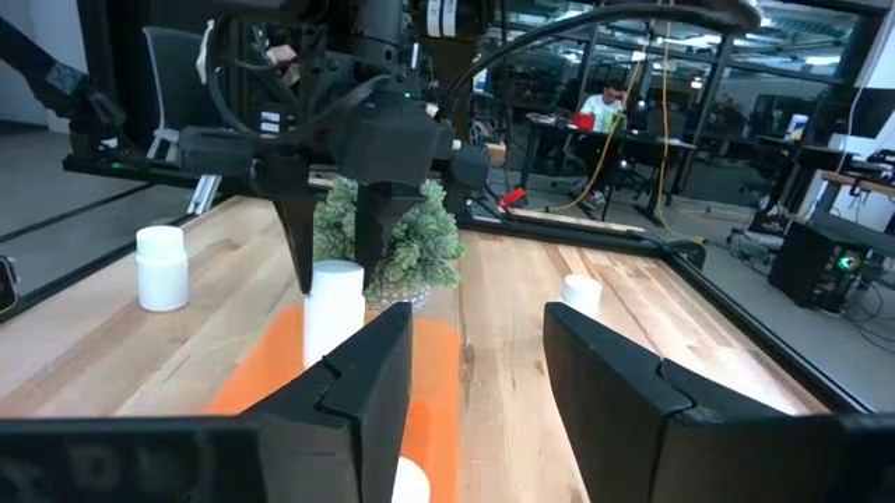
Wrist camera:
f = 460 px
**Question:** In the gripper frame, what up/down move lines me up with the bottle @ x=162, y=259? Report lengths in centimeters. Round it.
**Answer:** Down 9 centimeters.

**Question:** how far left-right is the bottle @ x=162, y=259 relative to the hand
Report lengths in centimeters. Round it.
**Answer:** Left 26 centimeters.

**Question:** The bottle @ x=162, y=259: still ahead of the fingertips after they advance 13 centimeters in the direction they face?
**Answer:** Yes.

